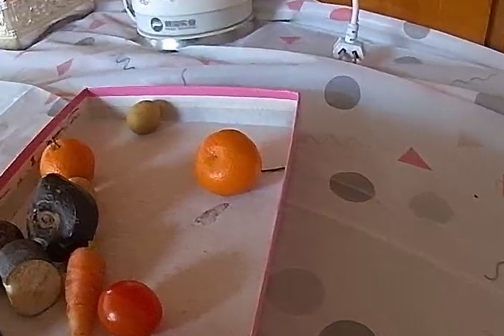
### Which way should the carrot slide to get closer to the centre of the photo, left or right?
Right

### A person stands in front of the camera, facing it. Which of their hands, left or right, is farther from the carrot?
Left

